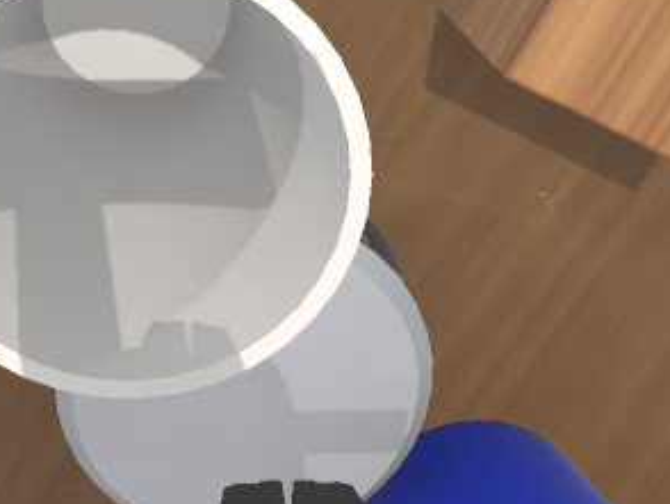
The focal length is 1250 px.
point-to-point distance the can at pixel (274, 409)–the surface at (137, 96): 0.076 m
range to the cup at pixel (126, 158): 0.250 m
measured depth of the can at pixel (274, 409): 0.283 m
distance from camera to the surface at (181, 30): 0.275 m
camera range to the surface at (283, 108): 0.219 m
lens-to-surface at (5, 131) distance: 0.223 m
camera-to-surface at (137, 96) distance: 0.278 m
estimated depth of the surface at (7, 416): 0.314 m
